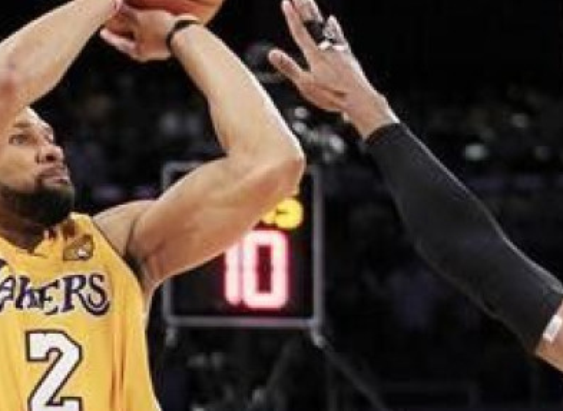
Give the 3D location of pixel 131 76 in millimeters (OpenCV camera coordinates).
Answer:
(-1070, -917, 28132)

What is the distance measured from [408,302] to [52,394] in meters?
15.9

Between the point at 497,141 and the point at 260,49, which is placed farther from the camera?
the point at 497,141

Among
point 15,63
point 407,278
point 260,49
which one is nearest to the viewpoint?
point 15,63

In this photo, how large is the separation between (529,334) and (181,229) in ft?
2.49

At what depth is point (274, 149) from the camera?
8024 millimetres

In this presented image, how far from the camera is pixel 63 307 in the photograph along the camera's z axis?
25.5 ft

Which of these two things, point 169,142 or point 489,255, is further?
point 169,142

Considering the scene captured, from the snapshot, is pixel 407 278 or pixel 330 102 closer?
pixel 330 102

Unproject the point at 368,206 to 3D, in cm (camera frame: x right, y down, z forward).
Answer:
(51, 1, 2292)

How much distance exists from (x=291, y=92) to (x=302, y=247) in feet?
5.43

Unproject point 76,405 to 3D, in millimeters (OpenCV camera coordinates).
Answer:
(-394, 386, 7610)

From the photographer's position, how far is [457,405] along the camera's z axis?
23.7 meters

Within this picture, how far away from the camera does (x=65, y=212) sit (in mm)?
7951

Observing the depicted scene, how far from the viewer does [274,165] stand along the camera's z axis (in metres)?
7.98

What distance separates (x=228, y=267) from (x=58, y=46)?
7837 millimetres

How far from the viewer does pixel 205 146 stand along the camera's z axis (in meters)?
18.2

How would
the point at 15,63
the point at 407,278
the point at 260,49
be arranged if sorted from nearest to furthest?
the point at 15,63 → the point at 260,49 → the point at 407,278

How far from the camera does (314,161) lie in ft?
54.0

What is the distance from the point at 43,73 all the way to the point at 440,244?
0.90m

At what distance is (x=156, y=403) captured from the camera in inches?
314

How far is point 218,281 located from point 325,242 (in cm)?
655

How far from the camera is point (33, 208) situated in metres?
7.96
